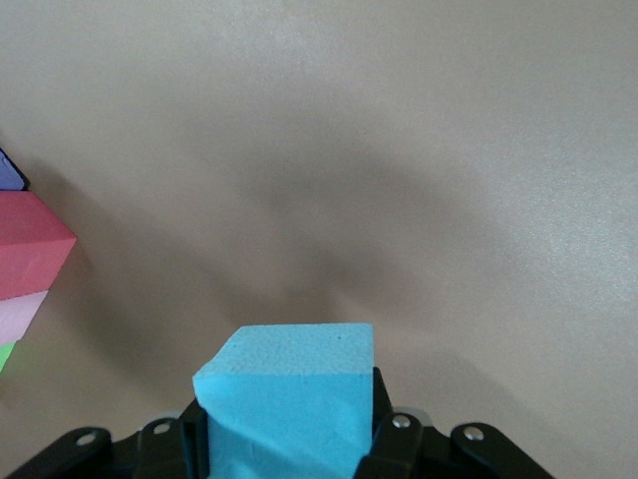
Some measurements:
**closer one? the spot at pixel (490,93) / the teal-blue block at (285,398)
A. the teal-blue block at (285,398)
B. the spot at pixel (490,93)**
A

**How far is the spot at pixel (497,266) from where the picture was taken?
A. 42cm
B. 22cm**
B

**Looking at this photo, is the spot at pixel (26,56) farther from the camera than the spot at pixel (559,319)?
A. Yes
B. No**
A

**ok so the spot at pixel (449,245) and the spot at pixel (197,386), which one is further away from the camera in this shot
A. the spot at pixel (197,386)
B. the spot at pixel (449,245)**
B

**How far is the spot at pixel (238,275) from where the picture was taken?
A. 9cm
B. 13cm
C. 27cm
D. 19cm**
C

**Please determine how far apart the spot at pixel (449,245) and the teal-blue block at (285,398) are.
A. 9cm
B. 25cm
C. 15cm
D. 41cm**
C

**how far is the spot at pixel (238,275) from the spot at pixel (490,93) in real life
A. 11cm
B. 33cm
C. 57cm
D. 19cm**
D

